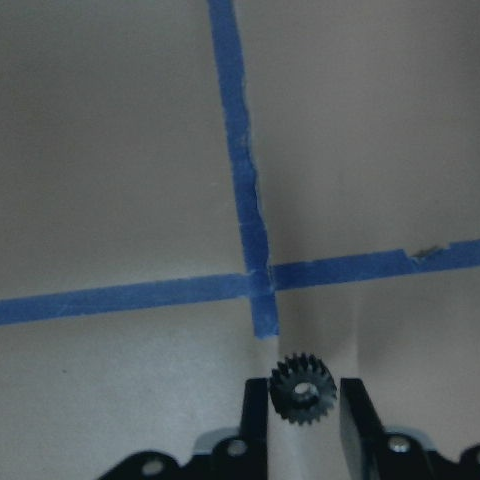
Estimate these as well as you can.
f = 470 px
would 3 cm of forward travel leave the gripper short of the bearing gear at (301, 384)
no
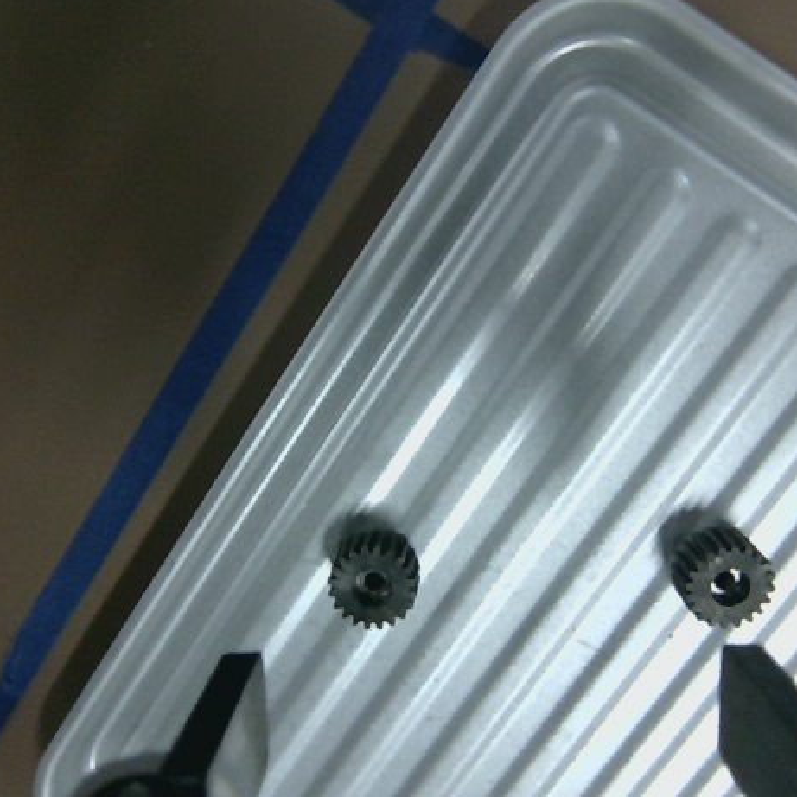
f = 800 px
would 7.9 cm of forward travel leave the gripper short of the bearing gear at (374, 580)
no
